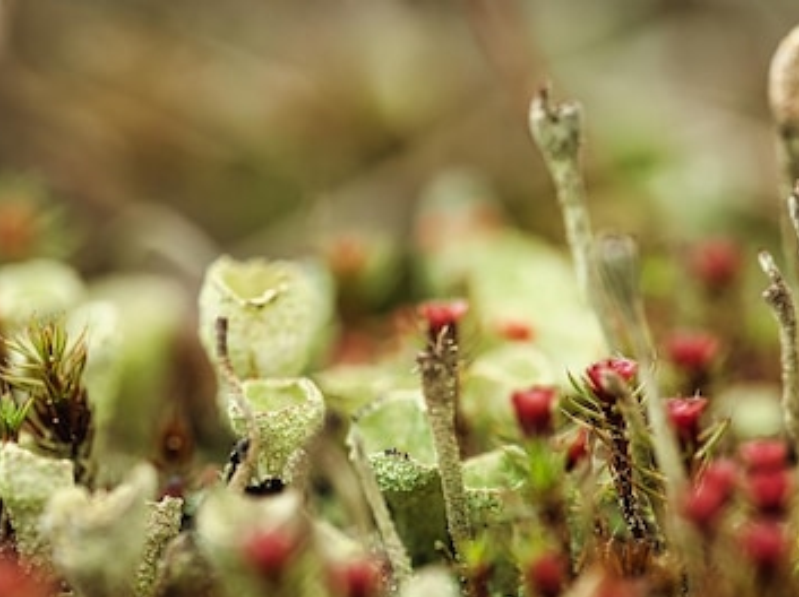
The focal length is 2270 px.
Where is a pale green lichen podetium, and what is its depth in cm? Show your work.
Location: (791, 114)
Endpoints: (793, 292), (797, 26)
Span in the image = sqrt((797 - 793)^2 + (292 - 26)^2) = 266 px
Real span ≈ 1.3 cm
Depth = focal length * real span / span in the image = 2270 * 1.3 / 266 = 11.1 cm
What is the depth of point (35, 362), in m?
0.110
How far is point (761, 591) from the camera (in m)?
0.092
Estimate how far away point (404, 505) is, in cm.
11.0
